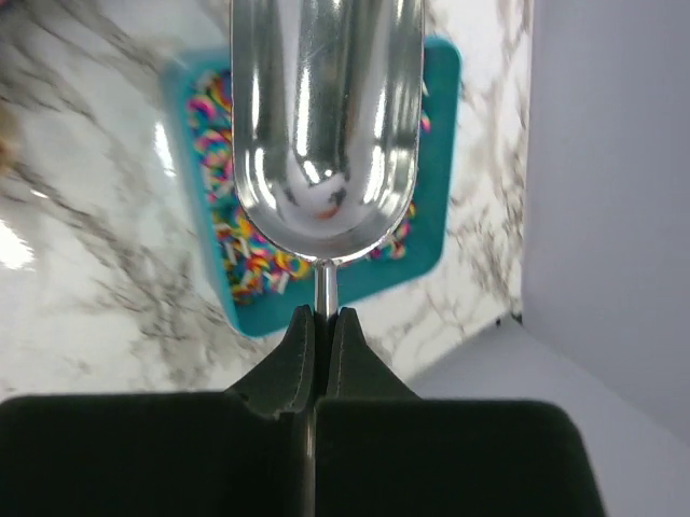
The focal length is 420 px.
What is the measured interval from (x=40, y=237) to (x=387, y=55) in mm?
250

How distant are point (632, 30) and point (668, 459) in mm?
430

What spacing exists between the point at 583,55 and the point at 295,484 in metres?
0.410

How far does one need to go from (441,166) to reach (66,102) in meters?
0.249

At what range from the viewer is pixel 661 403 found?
17.91 inches

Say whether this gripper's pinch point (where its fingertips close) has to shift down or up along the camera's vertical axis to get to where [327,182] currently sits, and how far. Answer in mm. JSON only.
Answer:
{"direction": "up", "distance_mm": 42}

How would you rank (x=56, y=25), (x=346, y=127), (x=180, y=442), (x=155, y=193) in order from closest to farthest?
(x=180, y=442)
(x=346, y=127)
(x=56, y=25)
(x=155, y=193)

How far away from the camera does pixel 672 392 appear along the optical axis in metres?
0.435

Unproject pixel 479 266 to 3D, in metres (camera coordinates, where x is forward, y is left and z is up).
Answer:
(0.497, -0.154, -0.007)

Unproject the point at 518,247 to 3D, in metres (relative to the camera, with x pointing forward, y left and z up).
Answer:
(0.519, -0.209, 0.017)

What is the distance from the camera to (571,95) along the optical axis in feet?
1.235

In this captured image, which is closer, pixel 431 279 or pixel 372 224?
pixel 372 224

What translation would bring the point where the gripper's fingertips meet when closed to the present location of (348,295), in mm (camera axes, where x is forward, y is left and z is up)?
(192, -7, -8)

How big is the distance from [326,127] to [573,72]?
34.6 cm

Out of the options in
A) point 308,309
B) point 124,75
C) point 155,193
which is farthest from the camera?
point 155,193

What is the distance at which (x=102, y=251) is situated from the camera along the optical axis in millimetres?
279

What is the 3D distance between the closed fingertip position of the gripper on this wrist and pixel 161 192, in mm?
188

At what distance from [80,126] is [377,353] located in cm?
35.3

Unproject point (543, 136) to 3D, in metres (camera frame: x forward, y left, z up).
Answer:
(0.424, -0.198, 0.126)

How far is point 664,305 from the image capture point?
1.291 ft

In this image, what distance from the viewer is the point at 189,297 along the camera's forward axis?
327mm

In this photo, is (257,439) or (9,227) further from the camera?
(9,227)

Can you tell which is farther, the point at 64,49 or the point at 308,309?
the point at 64,49

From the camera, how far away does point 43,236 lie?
0.258 m

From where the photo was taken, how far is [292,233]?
12.8cm

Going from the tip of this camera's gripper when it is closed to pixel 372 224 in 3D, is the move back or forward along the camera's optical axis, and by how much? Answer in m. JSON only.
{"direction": "back", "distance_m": 0.021}

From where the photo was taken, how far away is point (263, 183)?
0.123 meters
